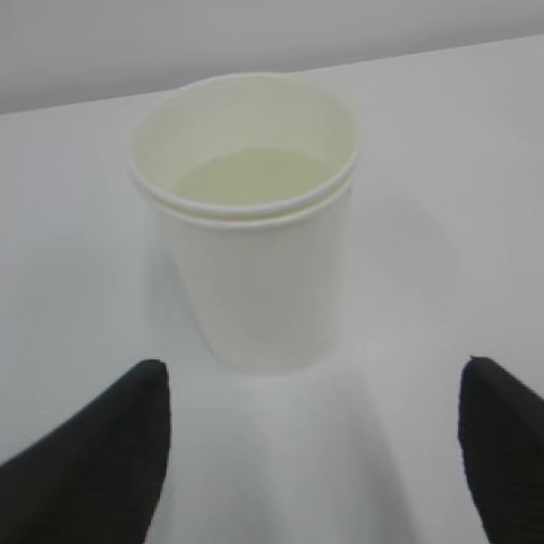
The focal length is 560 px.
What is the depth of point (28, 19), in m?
0.336
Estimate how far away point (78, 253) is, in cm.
25.3
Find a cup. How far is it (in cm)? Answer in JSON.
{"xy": [261, 261], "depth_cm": 15.2}
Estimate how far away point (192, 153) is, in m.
0.170
